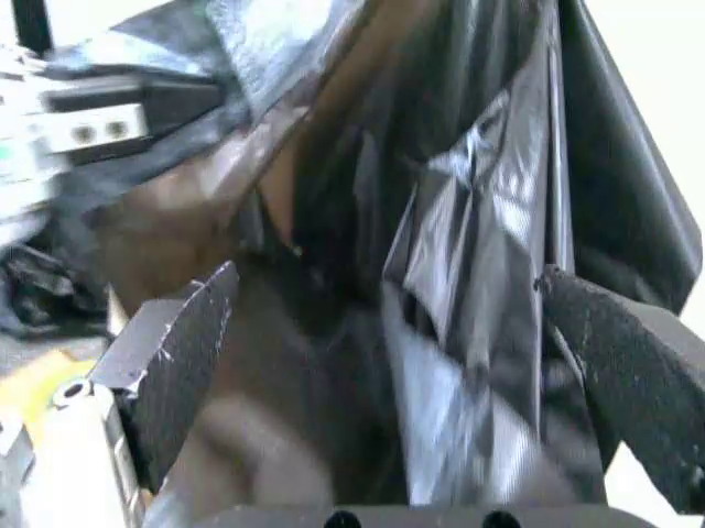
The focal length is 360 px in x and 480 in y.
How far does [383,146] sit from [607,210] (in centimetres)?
16.2

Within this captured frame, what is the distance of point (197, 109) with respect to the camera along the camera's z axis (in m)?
0.147

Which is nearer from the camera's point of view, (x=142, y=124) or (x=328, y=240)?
(x=142, y=124)

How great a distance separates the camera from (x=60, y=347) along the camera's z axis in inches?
27.96

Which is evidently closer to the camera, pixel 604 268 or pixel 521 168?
pixel 521 168

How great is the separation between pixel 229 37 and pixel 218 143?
0.115 ft

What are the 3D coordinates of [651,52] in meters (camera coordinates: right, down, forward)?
(0.212, -0.110, 0.243)

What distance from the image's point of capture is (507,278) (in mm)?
130

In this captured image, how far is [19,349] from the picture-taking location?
694mm

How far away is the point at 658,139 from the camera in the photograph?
252mm

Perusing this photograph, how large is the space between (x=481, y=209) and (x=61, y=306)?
0.906 m

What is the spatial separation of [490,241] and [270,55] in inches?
4.28

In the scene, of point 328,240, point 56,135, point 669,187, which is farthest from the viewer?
point 328,240

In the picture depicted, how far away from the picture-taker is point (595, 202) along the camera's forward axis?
9.24 inches

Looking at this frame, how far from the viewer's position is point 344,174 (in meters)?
0.315

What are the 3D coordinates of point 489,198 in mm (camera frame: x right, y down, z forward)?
(56, -19, 138)

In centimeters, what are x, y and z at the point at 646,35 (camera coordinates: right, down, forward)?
(20.7, -11.8, 24.3)

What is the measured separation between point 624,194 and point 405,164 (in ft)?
0.483

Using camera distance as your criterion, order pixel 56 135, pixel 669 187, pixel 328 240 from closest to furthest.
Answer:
pixel 56 135, pixel 669 187, pixel 328 240

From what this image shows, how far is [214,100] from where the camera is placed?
0.490 ft

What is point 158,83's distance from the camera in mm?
132

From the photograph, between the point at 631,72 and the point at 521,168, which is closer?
the point at 521,168

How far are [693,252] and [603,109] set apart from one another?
82mm
